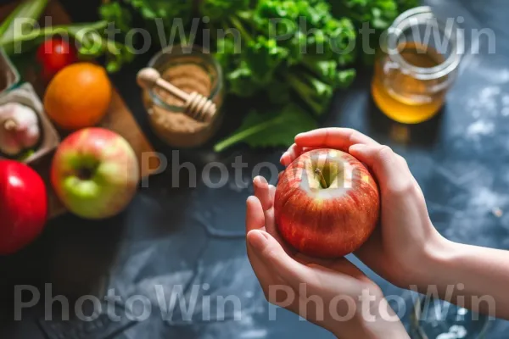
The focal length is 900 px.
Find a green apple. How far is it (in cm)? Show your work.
Position in the image: (95, 173)
Endpoints: (87, 128), (102, 218)
Size in the image = √((102 - 87)² + (218 - 128)²) = 91 px
Physical size ≈ 8.0 cm
Distance from the camera = focal length · physical size / size in the image = 900 · 8.0 / 91 = 79.1 cm
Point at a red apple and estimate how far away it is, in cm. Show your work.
Position in the image: (327, 203)
Endpoints: (323, 257), (329, 149)
Size in the image = √((329 - 323)² + (257 - 149)²) = 108 px
Physical size ≈ 7.8 cm
Distance from the camera = focal length · physical size / size in the image = 900 · 7.8 / 108 = 65.0 cm
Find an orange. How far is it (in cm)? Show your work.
Position in the image: (78, 96)
Endpoints: (53, 120), (104, 69)
Size in the image = √((104 - 53)² + (120 - 69)²) = 72 px
Physical size ≈ 6.5 cm
Distance from the camera = focal length · physical size / size in the image = 900 · 6.5 / 72 = 81.2 cm
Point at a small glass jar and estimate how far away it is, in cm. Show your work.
Position in the image: (416, 65)
Endpoints: (398, 121), (433, 13)
Size in the image = √((433 - 398)² + (121 - 13)²) = 114 px
Physical size ≈ 10.5 cm
Distance from the camera = focal length · physical size / size in the image = 900 · 10.5 / 114 = 82.9 cm
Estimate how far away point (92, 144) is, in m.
0.792
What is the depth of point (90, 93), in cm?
80.9
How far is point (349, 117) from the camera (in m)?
0.858
